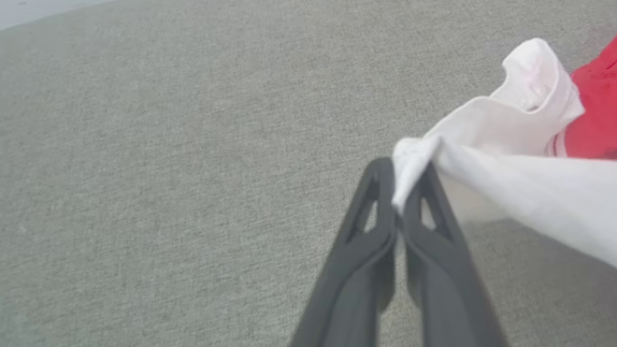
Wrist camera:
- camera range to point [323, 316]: 69 millimetres
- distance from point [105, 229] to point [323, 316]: 230 millimetres
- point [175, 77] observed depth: 343 millimetres
